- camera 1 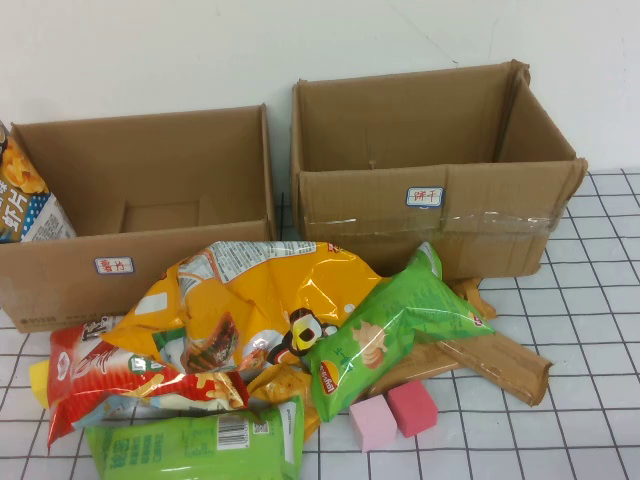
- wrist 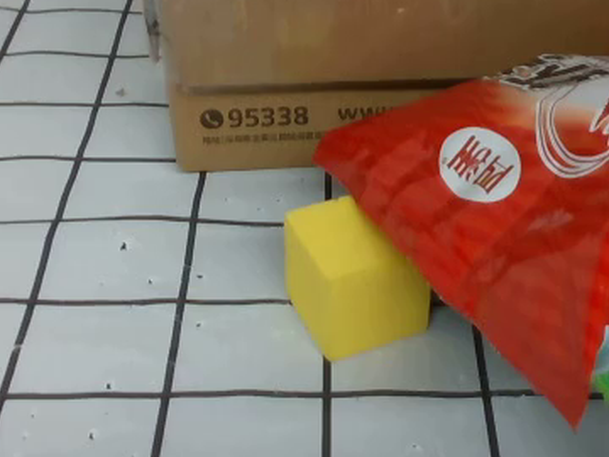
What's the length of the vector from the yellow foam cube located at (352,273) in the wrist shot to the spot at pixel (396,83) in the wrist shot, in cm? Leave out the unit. 9.8
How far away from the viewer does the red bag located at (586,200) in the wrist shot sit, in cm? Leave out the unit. 24.2
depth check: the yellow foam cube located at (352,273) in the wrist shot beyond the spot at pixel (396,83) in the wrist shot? no
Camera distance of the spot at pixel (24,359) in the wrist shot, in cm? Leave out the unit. 33.5
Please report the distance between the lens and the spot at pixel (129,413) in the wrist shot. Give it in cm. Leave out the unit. 31.5
